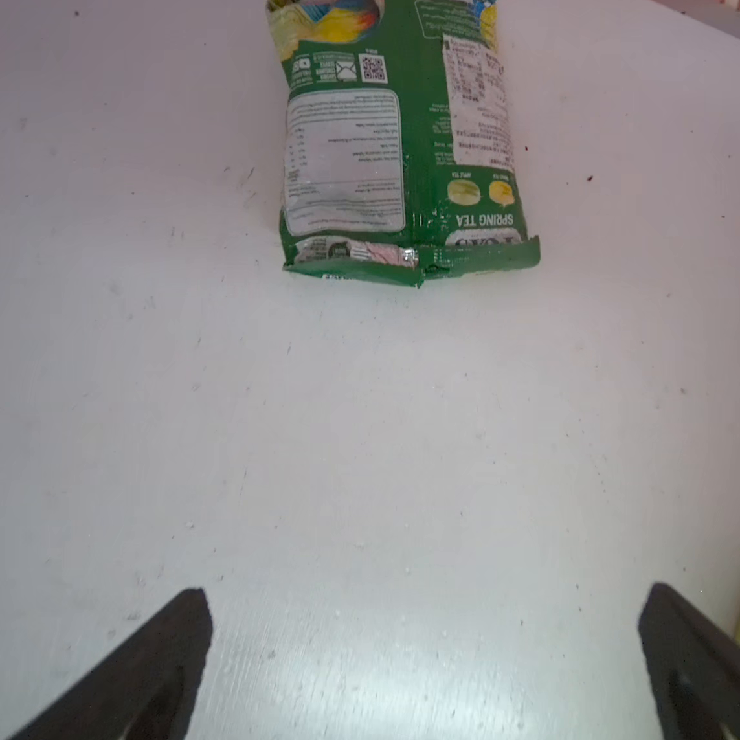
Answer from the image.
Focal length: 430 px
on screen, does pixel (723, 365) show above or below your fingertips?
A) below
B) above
B)
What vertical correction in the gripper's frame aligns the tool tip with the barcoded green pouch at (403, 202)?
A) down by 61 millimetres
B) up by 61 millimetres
B)
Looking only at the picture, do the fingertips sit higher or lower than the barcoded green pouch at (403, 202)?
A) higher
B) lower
B)
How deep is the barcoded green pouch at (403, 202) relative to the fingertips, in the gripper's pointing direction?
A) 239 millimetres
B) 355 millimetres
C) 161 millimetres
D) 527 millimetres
C)
